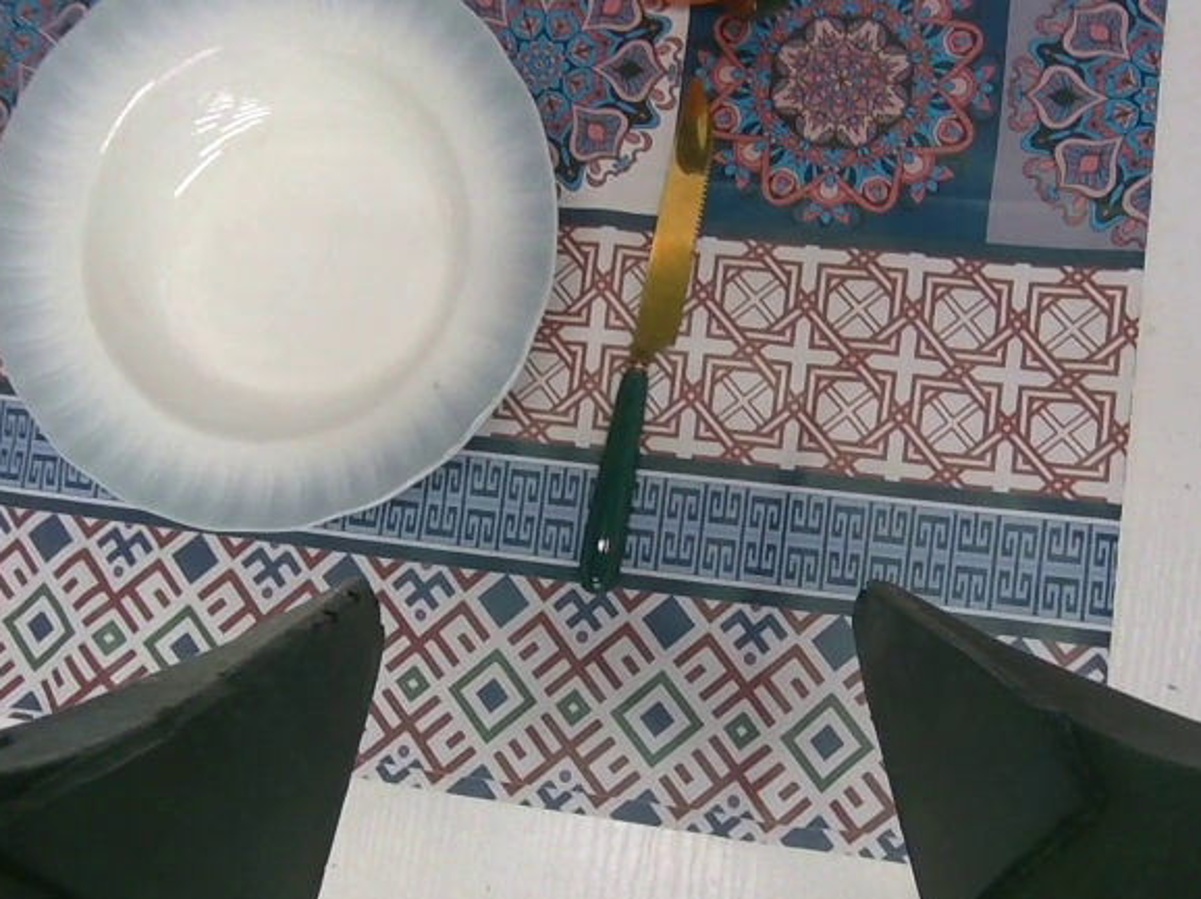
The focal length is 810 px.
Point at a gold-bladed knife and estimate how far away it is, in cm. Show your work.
Pixel: (690, 165)
Edge pixels: (595, 591), (707, 101)
Span in the image = √((707 - 595)² + (591 - 101)²) = 503 px
True span ≈ 18.9 cm
Depth = focal length × true span / span in the image = 810 × 18.9 / 503 = 30.4 cm
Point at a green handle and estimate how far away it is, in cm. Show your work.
Pixel: (611, 503)
Edge pixels: (595, 591), (635, 368)
Span in the image = √((635 - 595)² + (591 - 368)²) = 227 px
True span ≈ 8.2 cm
Depth = focal length × true span / span in the image = 810 × 8.2 / 227 = 29.3 cm
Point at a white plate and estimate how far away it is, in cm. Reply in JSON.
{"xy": [271, 212], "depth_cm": 31.0}
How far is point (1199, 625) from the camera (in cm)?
28.1
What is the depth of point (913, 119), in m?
0.297
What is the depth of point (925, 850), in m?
0.116
